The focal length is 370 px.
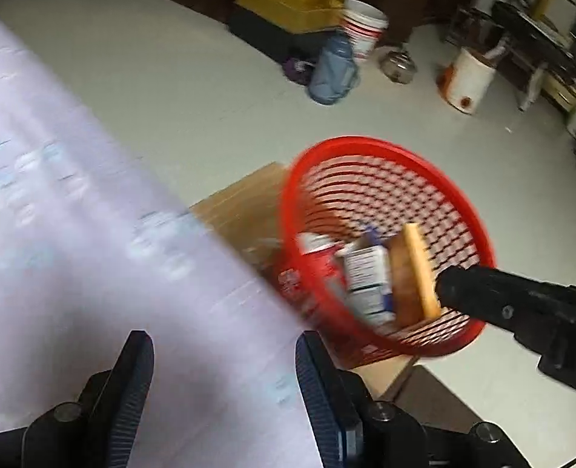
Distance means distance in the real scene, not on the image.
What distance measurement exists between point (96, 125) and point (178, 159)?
1065mm

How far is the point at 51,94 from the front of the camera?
31.5 cm

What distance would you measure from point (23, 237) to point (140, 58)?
5.888 ft

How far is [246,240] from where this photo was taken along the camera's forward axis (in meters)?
0.46

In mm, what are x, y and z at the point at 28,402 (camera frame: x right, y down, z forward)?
(-152, 103, 167)

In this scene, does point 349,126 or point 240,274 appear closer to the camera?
point 240,274

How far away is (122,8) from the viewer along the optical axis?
1.99 m

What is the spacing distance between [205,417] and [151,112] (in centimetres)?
148.9

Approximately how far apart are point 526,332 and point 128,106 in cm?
162.8

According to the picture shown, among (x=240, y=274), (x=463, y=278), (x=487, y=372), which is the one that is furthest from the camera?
(x=487, y=372)

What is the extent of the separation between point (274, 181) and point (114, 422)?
0.48 metres

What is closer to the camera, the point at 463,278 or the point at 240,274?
the point at 463,278

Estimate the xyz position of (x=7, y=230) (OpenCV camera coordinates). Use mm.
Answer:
(-210, -4, 224)

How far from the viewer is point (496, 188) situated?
1887 millimetres

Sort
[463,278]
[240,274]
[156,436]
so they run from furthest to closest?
[240,274] → [156,436] → [463,278]

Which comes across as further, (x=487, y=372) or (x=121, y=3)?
(x=121, y=3)

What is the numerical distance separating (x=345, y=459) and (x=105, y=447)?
5.1 centimetres

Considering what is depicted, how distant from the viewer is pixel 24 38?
159.5cm

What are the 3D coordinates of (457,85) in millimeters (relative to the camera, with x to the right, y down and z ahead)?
(1183, -989, 2201)

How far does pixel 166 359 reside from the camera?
20.8 centimetres

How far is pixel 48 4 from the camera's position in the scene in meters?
1.90

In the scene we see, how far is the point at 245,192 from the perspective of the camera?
50.5 centimetres

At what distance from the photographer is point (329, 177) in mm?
353
